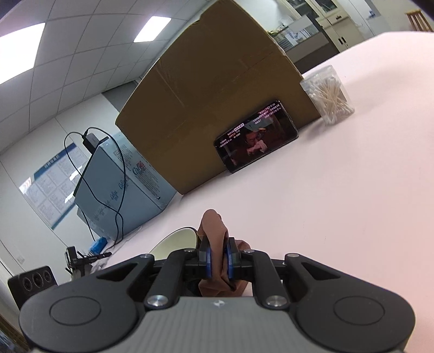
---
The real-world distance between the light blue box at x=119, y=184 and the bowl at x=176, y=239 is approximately eighteen inches.
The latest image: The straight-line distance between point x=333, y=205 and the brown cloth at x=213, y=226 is five inches.
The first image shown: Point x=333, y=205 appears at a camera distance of six inches.
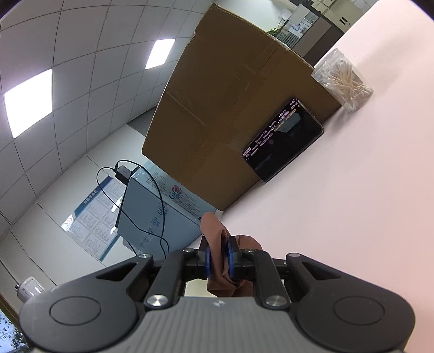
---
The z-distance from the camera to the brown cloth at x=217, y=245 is four inches.
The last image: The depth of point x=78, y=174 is one hundred six inches.
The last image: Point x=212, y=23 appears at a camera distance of ten inches.
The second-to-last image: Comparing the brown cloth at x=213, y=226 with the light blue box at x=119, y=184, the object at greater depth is the light blue box.
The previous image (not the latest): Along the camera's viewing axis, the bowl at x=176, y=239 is nine inches out.
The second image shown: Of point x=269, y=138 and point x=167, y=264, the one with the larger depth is point x=269, y=138.
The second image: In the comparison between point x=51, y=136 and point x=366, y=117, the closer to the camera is point x=366, y=117.
